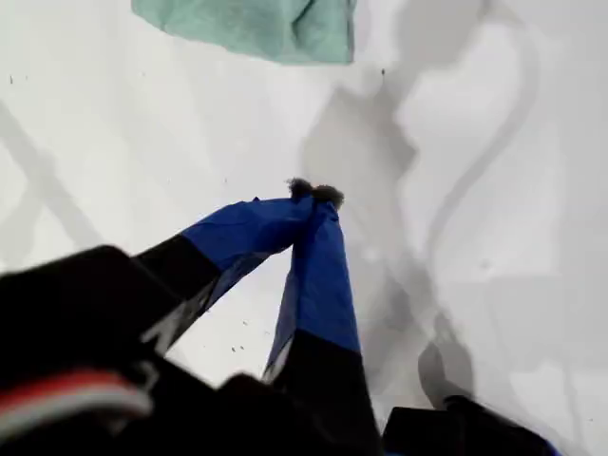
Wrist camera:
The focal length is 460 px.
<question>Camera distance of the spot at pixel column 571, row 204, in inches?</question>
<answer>10.6</answer>
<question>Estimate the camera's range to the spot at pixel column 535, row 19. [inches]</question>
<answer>10.0</answer>
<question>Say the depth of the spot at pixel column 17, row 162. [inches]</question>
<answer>16.9</answer>
